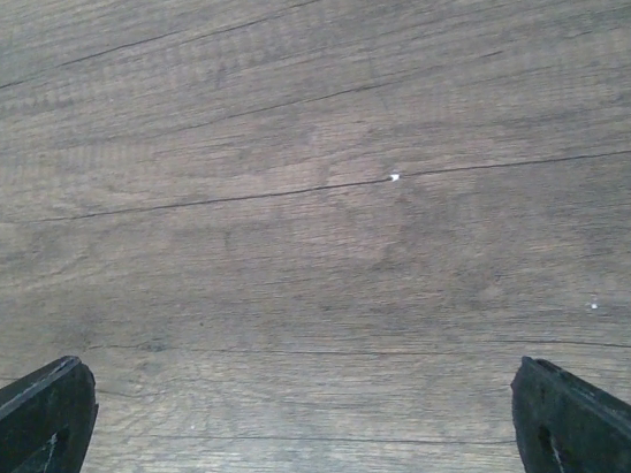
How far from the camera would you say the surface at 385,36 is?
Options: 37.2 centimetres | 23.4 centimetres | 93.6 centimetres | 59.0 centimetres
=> 23.4 centimetres
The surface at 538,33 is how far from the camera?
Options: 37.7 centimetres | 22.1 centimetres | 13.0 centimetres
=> 22.1 centimetres
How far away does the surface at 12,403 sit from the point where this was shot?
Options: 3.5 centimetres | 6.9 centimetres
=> 6.9 centimetres
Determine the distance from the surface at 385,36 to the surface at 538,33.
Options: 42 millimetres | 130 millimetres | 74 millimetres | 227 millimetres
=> 74 millimetres
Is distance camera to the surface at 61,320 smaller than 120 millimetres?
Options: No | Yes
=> No
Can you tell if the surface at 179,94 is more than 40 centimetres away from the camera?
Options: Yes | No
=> No
